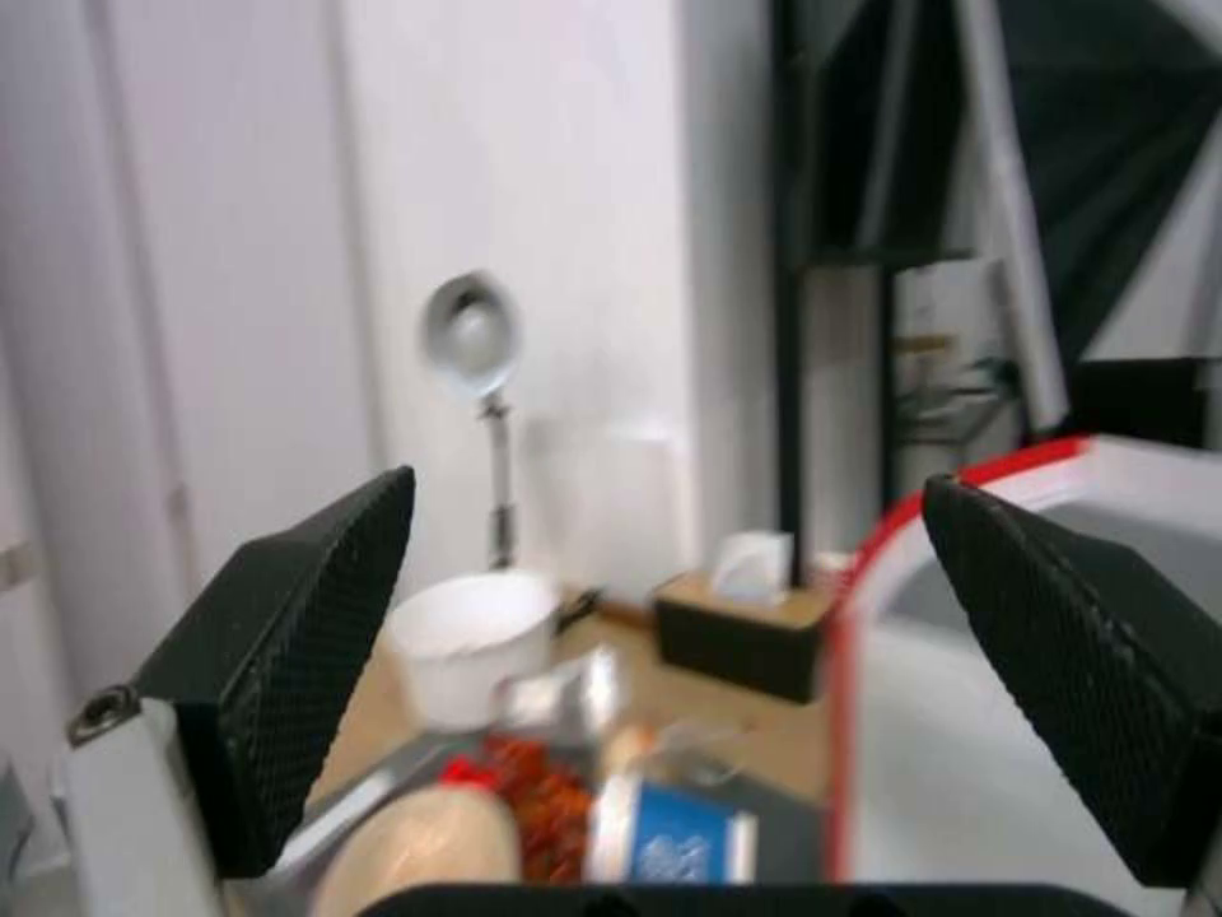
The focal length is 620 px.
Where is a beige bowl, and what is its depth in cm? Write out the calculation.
Position in the image: (443, 832)
Endpoints: (332, 864), (515, 825)
Apparent size = √((515 − 332)² + (864 − 825)²) = 187 px
Real size ≈ 14.2 cm
Depth = focal length × real size / apparent size = 620 × 14.2 / 187 = 47.1 cm
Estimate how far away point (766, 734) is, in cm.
68.7
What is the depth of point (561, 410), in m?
1.056
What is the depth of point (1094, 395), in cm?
216.6
